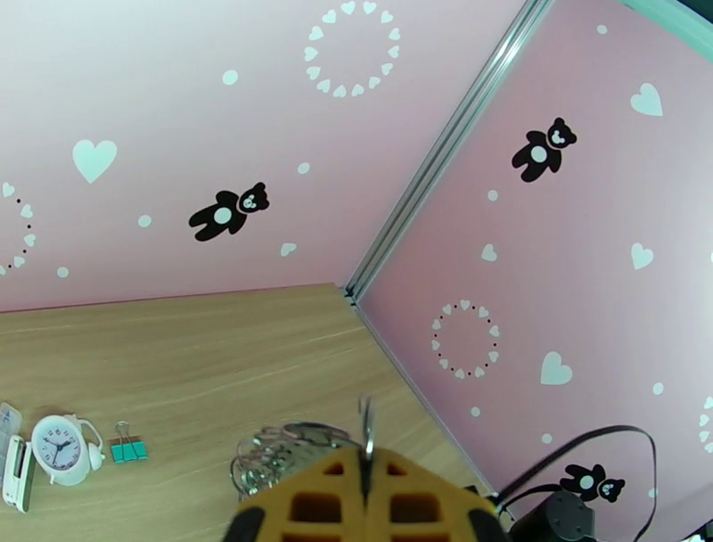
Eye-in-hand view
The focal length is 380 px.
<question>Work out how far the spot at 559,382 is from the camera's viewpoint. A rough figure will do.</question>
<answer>Its depth is about 25 inches.</answer>
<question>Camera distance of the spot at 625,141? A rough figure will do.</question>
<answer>It's about 20 inches away.</answer>
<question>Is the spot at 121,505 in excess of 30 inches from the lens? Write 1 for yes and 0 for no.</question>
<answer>0</answer>
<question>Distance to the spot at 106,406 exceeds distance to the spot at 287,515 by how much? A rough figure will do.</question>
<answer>Estimated 14 inches.</answer>
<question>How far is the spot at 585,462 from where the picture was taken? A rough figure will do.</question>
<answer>Depth: 23 inches.</answer>
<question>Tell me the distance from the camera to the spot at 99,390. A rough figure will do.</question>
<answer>Depth: 17 inches.</answer>
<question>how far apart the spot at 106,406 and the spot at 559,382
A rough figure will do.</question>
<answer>Best guess: 31 inches.</answer>
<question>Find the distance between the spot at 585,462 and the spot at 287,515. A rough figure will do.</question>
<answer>Roughly 30 inches.</answer>
